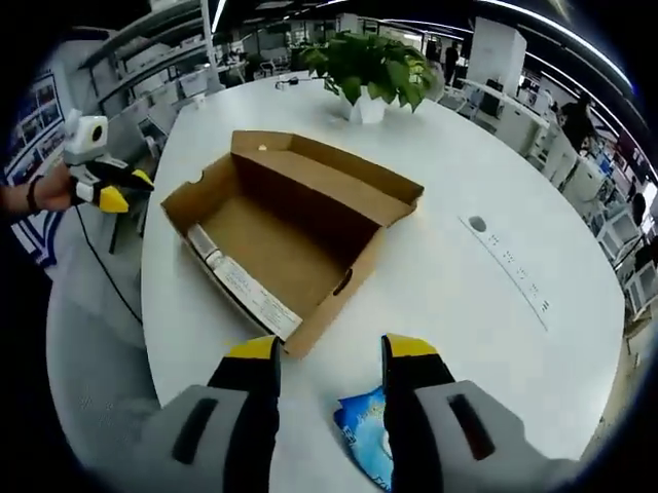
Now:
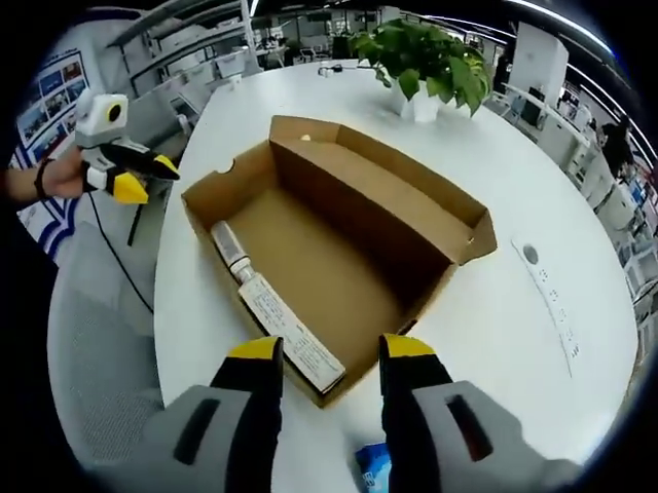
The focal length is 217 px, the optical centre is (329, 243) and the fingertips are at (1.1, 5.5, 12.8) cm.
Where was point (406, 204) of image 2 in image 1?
[346, 191]
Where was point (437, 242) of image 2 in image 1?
[369, 214]
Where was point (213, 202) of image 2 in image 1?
[188, 208]
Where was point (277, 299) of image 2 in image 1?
[243, 272]
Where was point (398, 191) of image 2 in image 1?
[341, 182]
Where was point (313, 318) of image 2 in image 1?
[273, 283]
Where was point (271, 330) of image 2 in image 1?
[241, 297]
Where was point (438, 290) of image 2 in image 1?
[369, 246]
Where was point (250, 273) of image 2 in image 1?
[222, 261]
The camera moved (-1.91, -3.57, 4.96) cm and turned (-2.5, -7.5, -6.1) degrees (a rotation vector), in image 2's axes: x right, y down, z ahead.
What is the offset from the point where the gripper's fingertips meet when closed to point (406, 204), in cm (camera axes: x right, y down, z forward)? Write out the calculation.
Same point in image 1: (346, 191)
Lens distortion: too large to triangulate
Estimated depth ≈ 22.7 cm
Right of the camera ≈ 8.5 cm
Down from the camera ≈ -4.2 cm
From the fingertips = (right, down, depth) − fingertips = (8.5, -4.2, 22.7) − (1.1, 5.5, 12.8) = (7.4, -9.7, 9.9) cm
Is that point where the fingertips would close? no
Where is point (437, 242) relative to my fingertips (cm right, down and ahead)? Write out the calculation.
Same point in image 1: (369, 214)
Lens distortion: too large to triangulate
Estimated depth ≈ 17.7 cm
Right of the camera ≈ 9.6 cm
Down from the camera ≈ 0.0 cm
From the fingertips = (right, down, depth) − fingertips = (9.6, 0.0, 17.7) − (1.1, 5.5, 12.8) = (8.5, -5.5, 4.9) cm
Is that point where the fingertips would close? no
